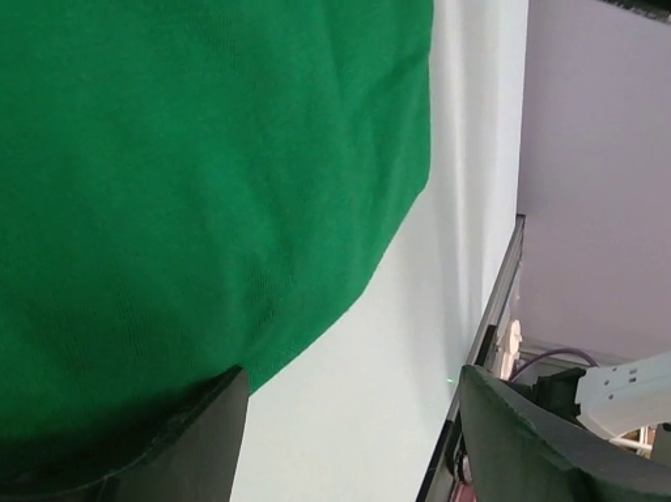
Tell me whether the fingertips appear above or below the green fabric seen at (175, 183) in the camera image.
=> below
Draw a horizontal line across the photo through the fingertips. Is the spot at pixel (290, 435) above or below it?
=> below
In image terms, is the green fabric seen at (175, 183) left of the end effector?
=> yes
